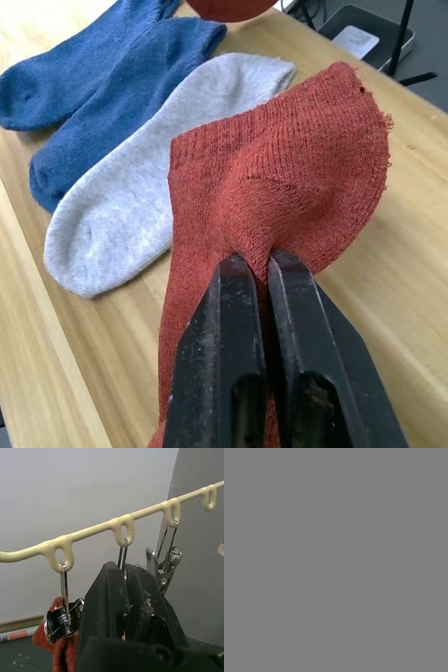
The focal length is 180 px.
Between pixel 63,575 and pixel 41,484, the one that comes first in depth is pixel 63,575.
Between pixel 54,484 and pixel 173,456, the one that comes first in depth is pixel 54,484.
Between pixel 138,576 and pixel 119,523, the one that comes first in depth is pixel 138,576.
The depth of pixel 58,484 is 720 mm.
A straight line from pixel 54,484 to pixel 58,484 would be 15 mm long.
